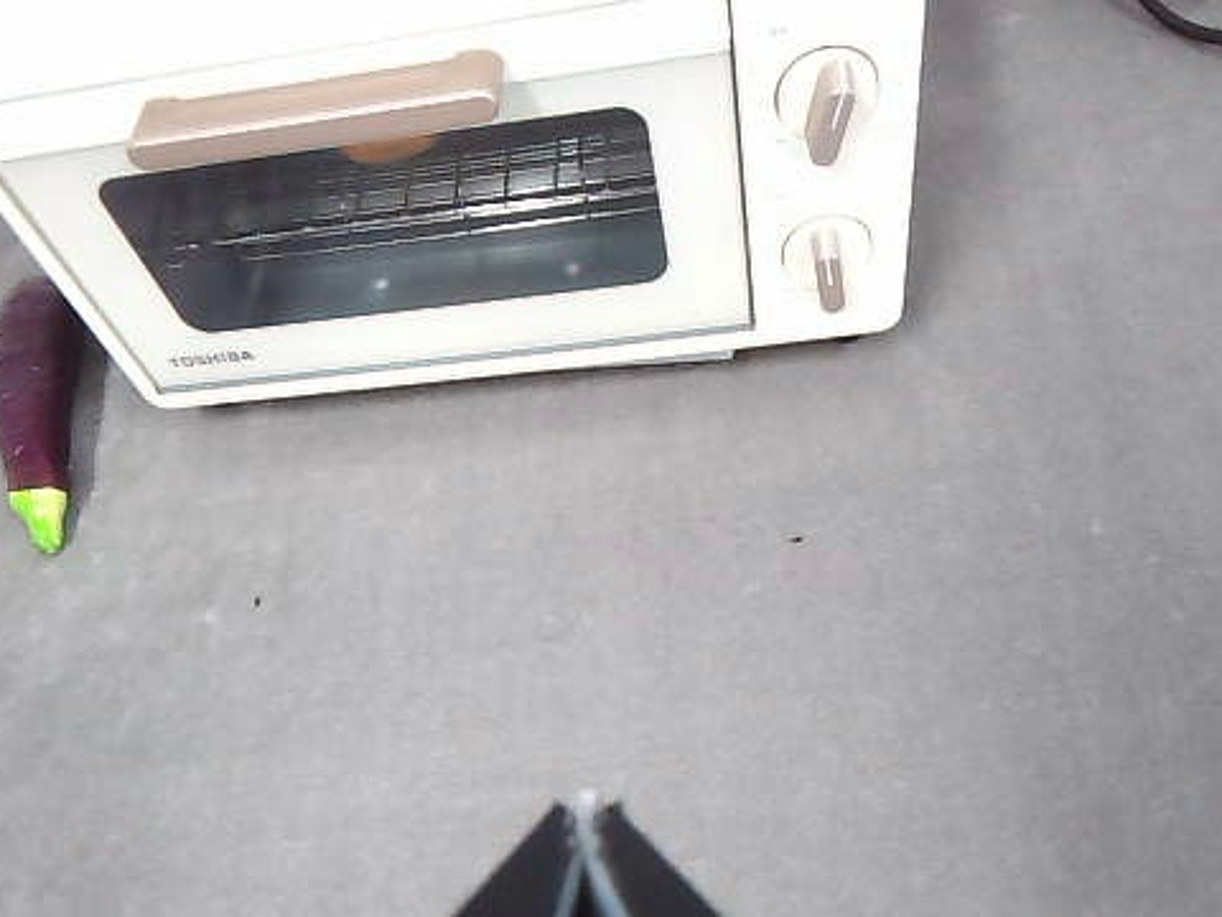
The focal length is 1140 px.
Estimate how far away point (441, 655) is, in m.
0.499
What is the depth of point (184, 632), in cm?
52.4
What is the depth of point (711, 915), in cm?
10.0
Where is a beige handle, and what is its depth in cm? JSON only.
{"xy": [416, 100], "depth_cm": 38.9}
